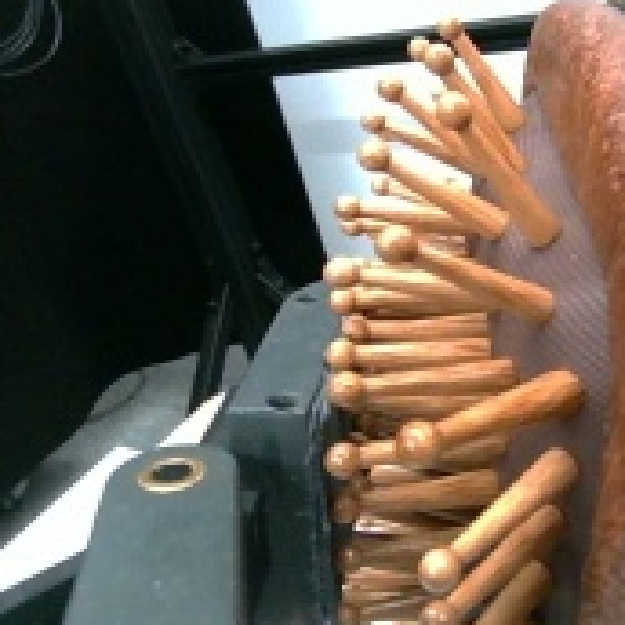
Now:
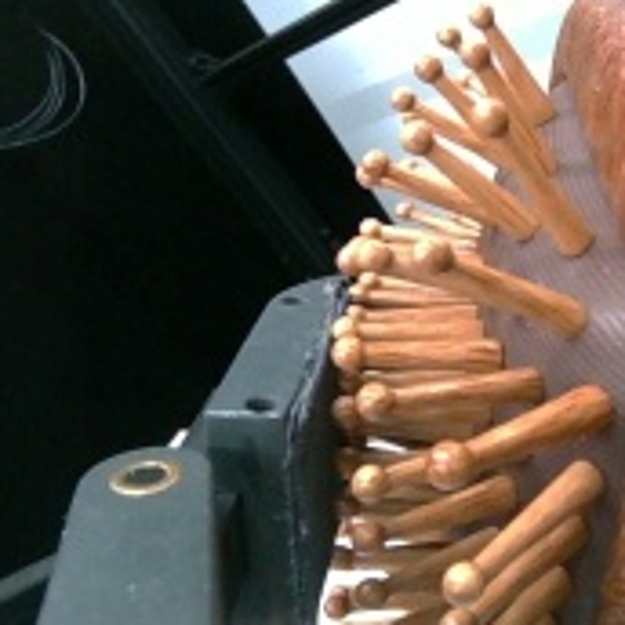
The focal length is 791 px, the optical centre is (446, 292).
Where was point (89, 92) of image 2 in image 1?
[63, 43]
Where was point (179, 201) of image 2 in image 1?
[118, 175]
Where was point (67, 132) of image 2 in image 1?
[25, 76]
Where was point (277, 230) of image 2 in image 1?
[209, 232]
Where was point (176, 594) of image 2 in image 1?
on the gripper
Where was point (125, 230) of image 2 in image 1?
[55, 189]
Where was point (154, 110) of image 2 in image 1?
[120, 80]
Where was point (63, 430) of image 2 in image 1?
out of view
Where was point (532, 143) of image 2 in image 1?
moved
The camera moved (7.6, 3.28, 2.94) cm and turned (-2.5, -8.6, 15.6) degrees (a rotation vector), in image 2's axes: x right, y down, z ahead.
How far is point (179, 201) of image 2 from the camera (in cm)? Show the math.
Same point in image 1: (118, 175)
Lens distortion: small
Corrected for the turn = (118, 175) rotated by (2.5, 8.6, -15.6) degrees = (225, 220)
Shift in x = 225 - 179 = 46 px
Pixels from centre = 225 - 446 = -221 px
Depth = (focal length · move right - pixels from centre · move ahead) / shift = (791 · 7.6 - (-221) · 2.94) / 46 = (6011.6 - (-649.74)) / 46 = 6661.34 / 46 = 144.8 cm
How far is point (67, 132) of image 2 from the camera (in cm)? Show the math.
Same point in image 1: (25, 76)
Lens distortion: small
Corrected for the turn = (25, 76) rotated by (2.5, 8.6, -15.6) degrees = (119, 154)
Shift in x = 119 - 67 = 52 px
Pixels from centre = 119 - 446 = -327 px
Depth = (focal length · move right - pixels from centre · move ahead) / shift = (791 · 7.6 - (-327) · 2.94) / 52 = (6011.6 - (-961.38)) / 52 = 6972.98 / 52 = 134.1 cm
